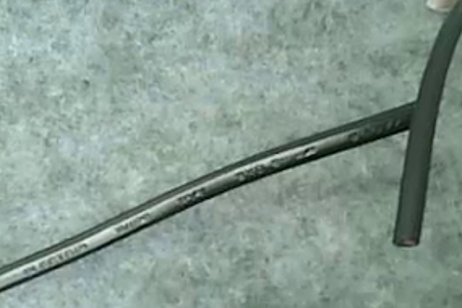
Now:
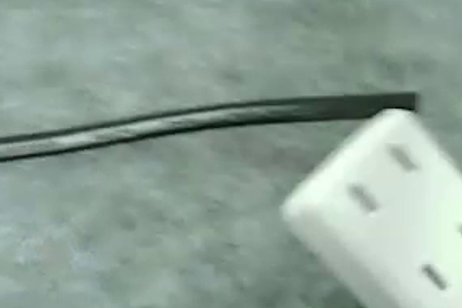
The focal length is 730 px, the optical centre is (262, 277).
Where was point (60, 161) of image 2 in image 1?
[95, 258]
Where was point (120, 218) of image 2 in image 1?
[161, 293]
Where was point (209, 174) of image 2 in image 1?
[234, 225]
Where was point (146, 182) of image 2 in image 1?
[176, 251]
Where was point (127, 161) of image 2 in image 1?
[153, 236]
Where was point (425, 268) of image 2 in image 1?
moved
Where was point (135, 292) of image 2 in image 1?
out of view
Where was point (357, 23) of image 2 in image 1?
[340, 27]
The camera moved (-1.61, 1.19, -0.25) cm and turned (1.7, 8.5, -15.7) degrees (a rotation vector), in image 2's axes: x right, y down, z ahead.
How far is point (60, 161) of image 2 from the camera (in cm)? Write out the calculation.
In image 1: (95, 258)
Lens distortion: small
With the camera's turn undone = (95, 258) rotated by (-1.7, -8.5, 15.7) degrees = (-13, 217)
Parallax in x = -13 - 60 = -73 px
Pixels from centre = -13 - 262 = -275 px
Depth = (focal length × move right - pixels from centre × move ahead) / parallax = (730 × (-1.61) - (-275) × (-0.25)) / (-73) = (-1175.3 - 68.75) / (-73) = -1244.05 / (-73) = 17.0 cm
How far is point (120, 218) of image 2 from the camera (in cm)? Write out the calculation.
In image 1: (161, 293)
Lens distortion: small
With the camera's turn undone = (161, 293) rotated by (-1.7, -8.5, 15.7) degrees = (45, 271)
Parallax in x = 45 - 120 = -75 px
Pixels from centre = 45 - 262 = -217 px
Depth = (focal length × move right - pixels from centre × move ahead) / parallax = (730 × (-1.61) - (-217) × (-0.25)) / (-75) = (-1175.3 - 54.25) / (-75) = -1229.55 / (-75) = 16.4 cm
